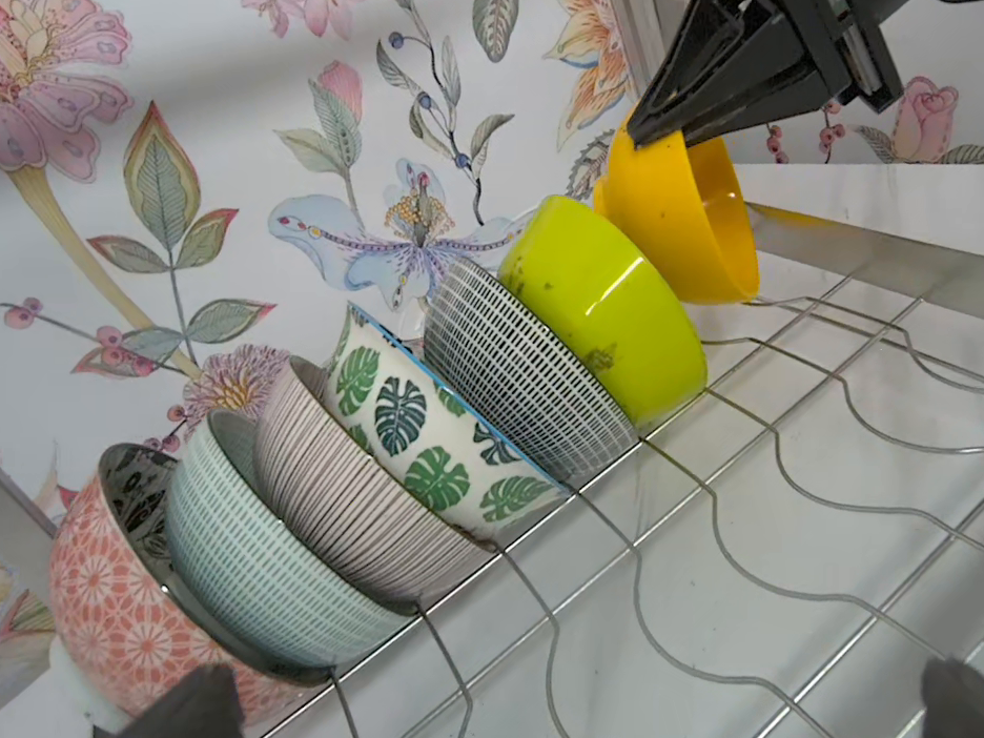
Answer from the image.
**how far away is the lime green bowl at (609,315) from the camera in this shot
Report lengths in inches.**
10.8 inches

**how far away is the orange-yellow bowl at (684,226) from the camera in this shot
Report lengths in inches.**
12.6 inches

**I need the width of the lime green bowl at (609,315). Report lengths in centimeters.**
4.4 centimeters

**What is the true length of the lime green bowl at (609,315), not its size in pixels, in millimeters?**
97 millimeters

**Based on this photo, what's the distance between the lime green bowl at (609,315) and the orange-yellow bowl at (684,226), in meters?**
0.068 meters

